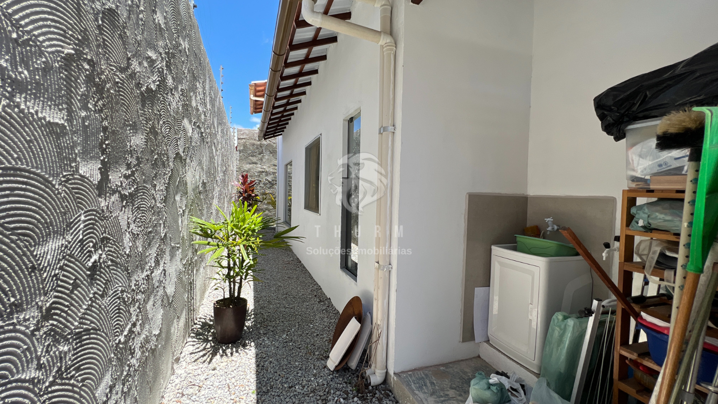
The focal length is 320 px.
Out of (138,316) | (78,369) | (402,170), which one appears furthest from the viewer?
(402,170)

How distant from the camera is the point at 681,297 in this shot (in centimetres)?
87

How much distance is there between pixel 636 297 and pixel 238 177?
13074mm

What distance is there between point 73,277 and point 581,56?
126 inches

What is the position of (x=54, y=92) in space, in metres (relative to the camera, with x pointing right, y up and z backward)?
(-0.99, 0.36, -1.04)

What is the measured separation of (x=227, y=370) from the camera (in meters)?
2.54

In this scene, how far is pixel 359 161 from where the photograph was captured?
3273 millimetres

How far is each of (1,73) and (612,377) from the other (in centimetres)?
289

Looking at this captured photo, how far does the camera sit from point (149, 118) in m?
1.97

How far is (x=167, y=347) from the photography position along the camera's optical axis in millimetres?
2281

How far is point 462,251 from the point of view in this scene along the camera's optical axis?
2.49 m

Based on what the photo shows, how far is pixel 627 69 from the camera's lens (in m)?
2.05

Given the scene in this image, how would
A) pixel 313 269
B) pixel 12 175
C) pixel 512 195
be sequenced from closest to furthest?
pixel 12 175 < pixel 512 195 < pixel 313 269

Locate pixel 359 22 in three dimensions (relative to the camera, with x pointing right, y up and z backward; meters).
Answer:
(0.00, 1.82, -3.24)

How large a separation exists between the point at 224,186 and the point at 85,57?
5472mm

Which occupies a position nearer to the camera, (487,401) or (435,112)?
(487,401)

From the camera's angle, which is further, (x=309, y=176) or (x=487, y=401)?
(x=309, y=176)

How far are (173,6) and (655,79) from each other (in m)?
3.08

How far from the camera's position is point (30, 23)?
3.08ft

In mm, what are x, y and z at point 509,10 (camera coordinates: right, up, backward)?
(1216, 1547, -2582)

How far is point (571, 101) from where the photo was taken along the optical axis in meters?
2.38

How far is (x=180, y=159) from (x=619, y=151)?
130 inches
